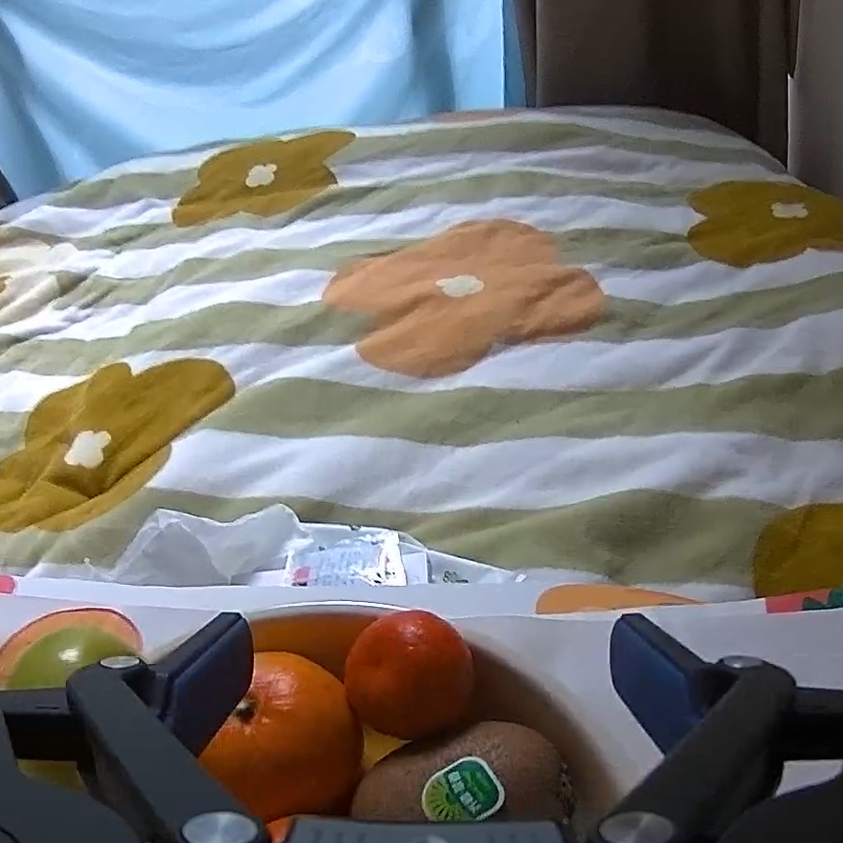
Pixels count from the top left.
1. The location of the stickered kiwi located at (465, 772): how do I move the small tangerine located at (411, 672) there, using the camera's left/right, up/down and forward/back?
right by 1.5 centimeters, down by 2.4 centimeters, back by 1.8 centimeters
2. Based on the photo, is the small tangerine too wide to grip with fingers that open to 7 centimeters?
no
